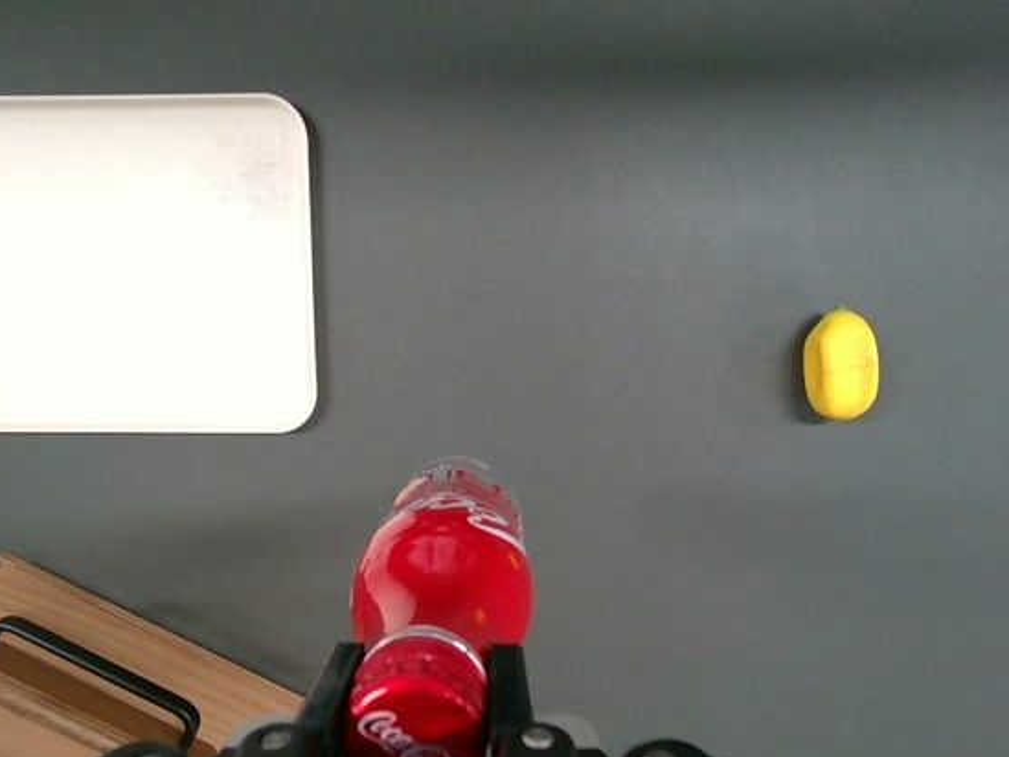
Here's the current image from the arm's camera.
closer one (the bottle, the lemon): The bottle.
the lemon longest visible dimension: 8.7 centimetres.
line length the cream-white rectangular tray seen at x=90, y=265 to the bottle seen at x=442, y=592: 53.8 centimetres.
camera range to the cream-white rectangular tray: 58.0 centimetres.
